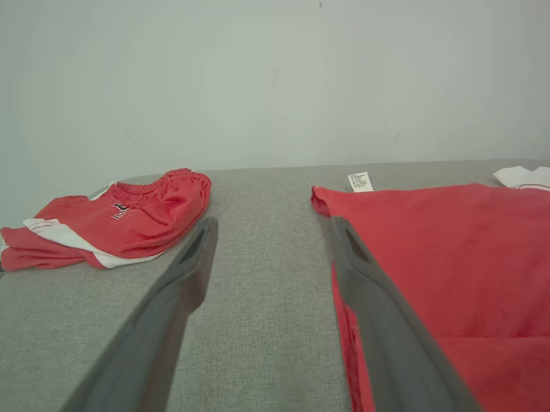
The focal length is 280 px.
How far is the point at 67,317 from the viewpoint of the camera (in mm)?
225

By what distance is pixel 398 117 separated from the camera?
602 millimetres

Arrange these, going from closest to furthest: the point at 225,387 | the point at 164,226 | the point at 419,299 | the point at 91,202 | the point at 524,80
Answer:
the point at 225,387 → the point at 419,299 → the point at 164,226 → the point at 91,202 → the point at 524,80

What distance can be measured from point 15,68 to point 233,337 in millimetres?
694

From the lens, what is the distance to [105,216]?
31.1 centimetres

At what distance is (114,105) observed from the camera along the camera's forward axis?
568 millimetres

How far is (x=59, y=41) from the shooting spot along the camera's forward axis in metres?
0.512

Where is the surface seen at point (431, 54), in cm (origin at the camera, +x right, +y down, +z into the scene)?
(30.8, -29.9, 54.9)

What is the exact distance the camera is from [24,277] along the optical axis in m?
0.276

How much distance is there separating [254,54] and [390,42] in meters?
0.262

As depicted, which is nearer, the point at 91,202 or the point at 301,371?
the point at 301,371

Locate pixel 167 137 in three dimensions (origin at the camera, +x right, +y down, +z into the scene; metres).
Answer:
(-0.233, -0.149, 0.601)

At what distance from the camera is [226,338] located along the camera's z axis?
20.1 cm

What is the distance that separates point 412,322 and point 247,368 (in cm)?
15.7

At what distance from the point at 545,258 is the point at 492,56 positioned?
0.501m

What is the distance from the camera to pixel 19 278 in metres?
0.276

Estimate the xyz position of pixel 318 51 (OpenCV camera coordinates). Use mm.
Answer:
(84, -297, 540)

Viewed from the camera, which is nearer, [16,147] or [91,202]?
[91,202]

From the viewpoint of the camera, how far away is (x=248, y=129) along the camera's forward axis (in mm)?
601

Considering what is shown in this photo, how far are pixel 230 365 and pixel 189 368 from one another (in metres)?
0.029

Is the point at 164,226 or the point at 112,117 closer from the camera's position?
the point at 164,226

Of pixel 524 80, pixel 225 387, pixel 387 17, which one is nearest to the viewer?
pixel 225 387

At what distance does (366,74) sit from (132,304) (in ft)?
1.866
